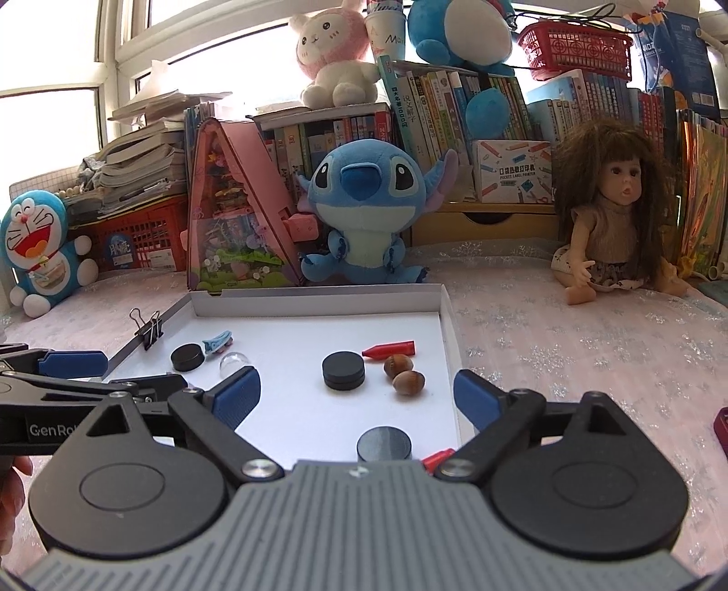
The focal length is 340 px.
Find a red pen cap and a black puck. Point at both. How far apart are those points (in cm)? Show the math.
Red pen cap: at (380, 352), depth ≈ 28.3 cm
Black puck: at (342, 368), depth ≈ 25.7 cm
Offset in the image plane ≈ 3.2 cm
Depth offset = 28.3 − 25.7 = 2.6 cm
Total distance = √(offset in the image plane² + depth offset²) = √(3.2² + 2.6²) = 4.1 cm
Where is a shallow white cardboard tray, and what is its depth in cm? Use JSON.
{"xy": [286, 331], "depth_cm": 33.7}
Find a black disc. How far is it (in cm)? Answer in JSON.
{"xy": [188, 358], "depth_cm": 28.4}
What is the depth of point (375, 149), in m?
0.381
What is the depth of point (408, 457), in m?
0.185
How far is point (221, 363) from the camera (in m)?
0.290
